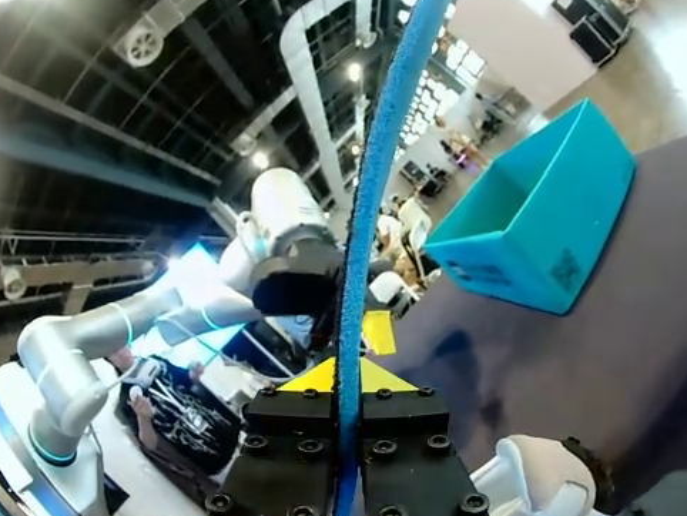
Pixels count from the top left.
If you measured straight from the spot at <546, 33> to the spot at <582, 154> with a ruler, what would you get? 5.49m.
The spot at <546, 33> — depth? 3.07m.
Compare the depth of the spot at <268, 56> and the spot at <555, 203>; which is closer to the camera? The spot at <555, 203>.
